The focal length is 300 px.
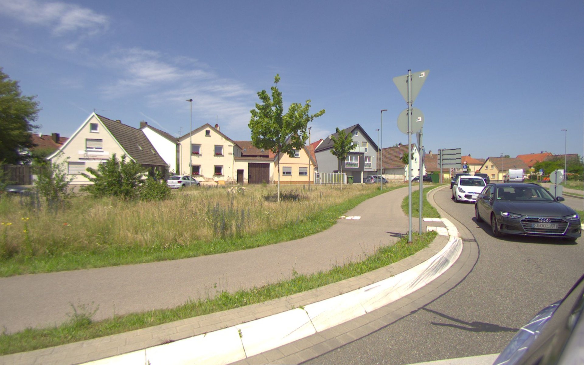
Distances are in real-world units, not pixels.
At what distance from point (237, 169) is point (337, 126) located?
19.6 meters

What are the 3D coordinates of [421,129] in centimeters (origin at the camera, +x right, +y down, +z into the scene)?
(342, -122, 775)

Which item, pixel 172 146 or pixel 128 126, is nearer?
pixel 128 126

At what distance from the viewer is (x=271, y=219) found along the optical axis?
9.22m

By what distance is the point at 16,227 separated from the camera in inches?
240

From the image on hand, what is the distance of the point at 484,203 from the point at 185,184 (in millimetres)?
24751

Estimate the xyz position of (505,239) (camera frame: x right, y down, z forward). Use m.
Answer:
(5.68, 1.51, 7.88)

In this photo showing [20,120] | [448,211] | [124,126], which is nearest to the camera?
[448,211]

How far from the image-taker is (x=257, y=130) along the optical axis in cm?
1368

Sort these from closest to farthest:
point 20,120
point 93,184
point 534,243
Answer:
point 534,243, point 93,184, point 20,120

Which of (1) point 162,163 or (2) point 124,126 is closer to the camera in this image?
(2) point 124,126

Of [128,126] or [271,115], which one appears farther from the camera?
[128,126]

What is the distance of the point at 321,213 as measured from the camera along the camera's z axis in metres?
12.4

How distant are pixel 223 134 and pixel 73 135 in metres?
17.2

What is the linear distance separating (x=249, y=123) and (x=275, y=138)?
1671 mm

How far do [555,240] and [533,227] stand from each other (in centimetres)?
75

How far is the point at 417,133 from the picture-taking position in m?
7.67

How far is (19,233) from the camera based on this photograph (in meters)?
5.87

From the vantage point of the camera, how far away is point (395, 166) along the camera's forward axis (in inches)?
2377

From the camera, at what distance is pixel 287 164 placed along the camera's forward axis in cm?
4648

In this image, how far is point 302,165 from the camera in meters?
47.6

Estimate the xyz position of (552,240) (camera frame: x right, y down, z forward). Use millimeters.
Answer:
(6701, 1488, 7650)

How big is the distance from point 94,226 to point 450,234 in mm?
8948
